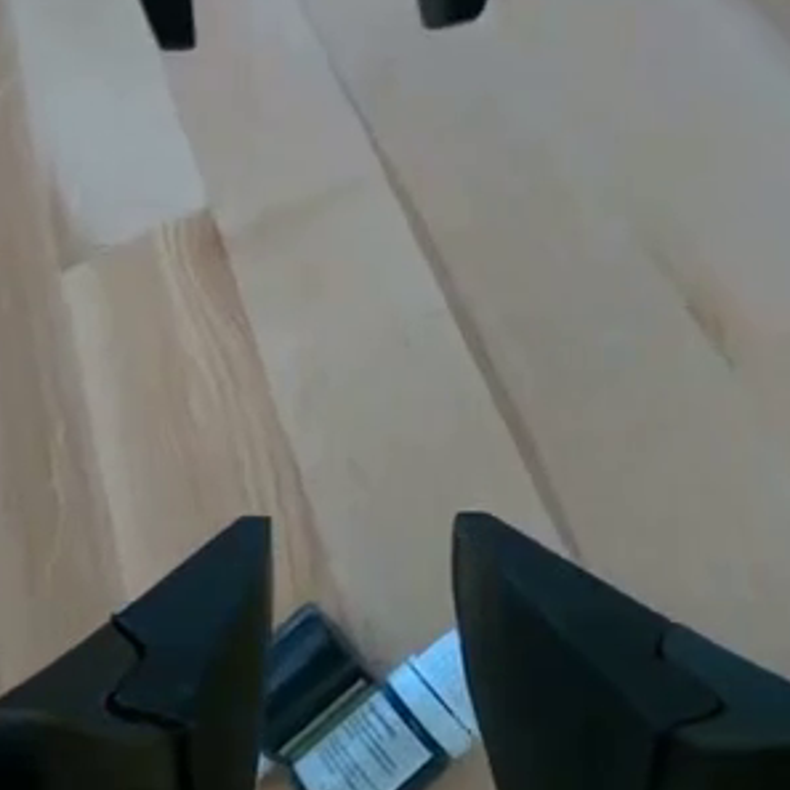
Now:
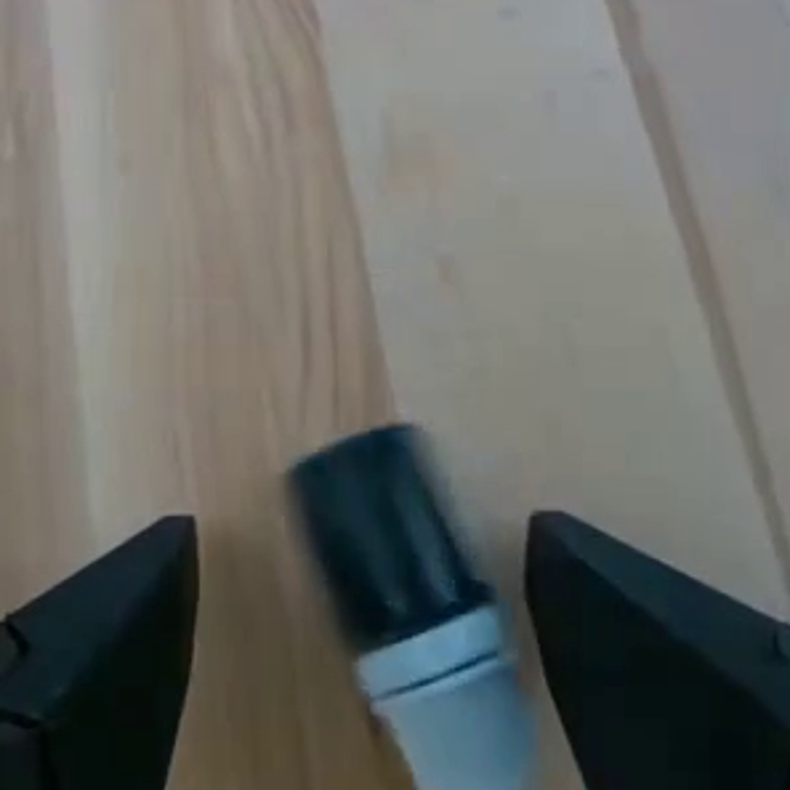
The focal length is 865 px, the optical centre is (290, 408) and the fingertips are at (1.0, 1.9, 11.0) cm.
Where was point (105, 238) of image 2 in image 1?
[129, 486]
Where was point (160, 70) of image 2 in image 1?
[151, 368]
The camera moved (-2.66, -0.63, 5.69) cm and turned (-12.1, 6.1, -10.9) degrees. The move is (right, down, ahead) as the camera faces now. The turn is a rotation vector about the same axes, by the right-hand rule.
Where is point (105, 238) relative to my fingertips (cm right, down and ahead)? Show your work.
Same point in image 1: (129, 486)
Lens distortion: small
Corrected for the turn = (129, 486) rotated by (12.1, -6.1, 10.9) degrees = (35, 261)
Parallax in x = 35 - 105 = -70 px
Pixels from centre = 35 - 290 = -255 px
Depth = (focal length * move right - pixels from centre * move ahead) / parallax = (865 * (-2.66) - (-255) * 5.69) / (-70) = (-2300.9 - (-1450.95)) / (-70) = -849.95 / (-70) = 12.1 cm
Right of the camera = (x - centre x) * depth / focal length = (105 - 290) * 12.1 / 865 = -2.6 cm
Down from the camera = (y - centre y) * depth / focal length = (238 - 408) * 12.1 / 865 = -2.4 cm
Offset = (right, down, depth) - fingertips = (-2.6, -2.4, 12.1) - (1.0, 1.9, 11.0) = (-3.6, -4.3, 1.1) cm
Between the fingers? no
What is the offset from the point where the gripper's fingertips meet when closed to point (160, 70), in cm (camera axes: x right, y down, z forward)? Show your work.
Same point in image 1: (151, 368)
Lens distortion: small
Corrected for the turn = (151, 368) rotated by (12.1, -6.1, 10.9) degrees = (77, 141)
Parallax in x = 77 - 160 = -83 px
Pixels from centre = 77 - 290 = -213 px
Depth = (focal length * move right - pixels from centre * move ahead) / parallax = (865 * (-2.66) - (-213) * 5.69) / (-83) = (-2300.9 - (-1211.97)) / (-83) = -1088.93 / (-83) = 13.1 cm
Right of the camera = (x - centre x) * depth / focal length = (160 - 290) * 13.1 / 865 = -2.0 cm
Down from the camera = (y - centre y) * depth / focal length = (70 - 408) * 13.1 / 865 = -5.1 cm
Offset = (right, down, depth) - fingertips = (-2.0, -5.1, 13.1) - (1.0, 1.9, 11.0) = (-3.0, -7.0, 2.1) cm
Between the fingers? no
